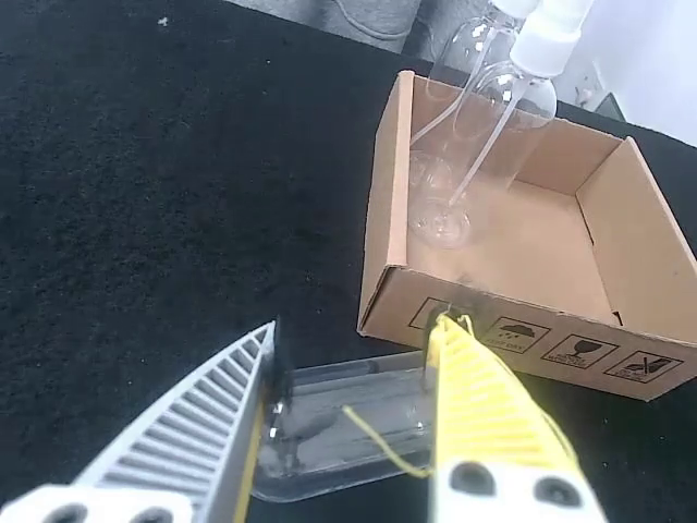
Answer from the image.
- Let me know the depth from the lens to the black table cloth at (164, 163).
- 27.0 cm
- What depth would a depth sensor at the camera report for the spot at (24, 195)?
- 23.5 cm
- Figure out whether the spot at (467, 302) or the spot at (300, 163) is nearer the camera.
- The spot at (467, 302)
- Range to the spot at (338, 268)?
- 25.3 cm
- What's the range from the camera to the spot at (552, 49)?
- 20.8 cm
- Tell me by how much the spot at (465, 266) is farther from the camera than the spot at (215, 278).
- 4.6 cm
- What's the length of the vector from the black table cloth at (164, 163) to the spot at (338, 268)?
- 11.1 cm
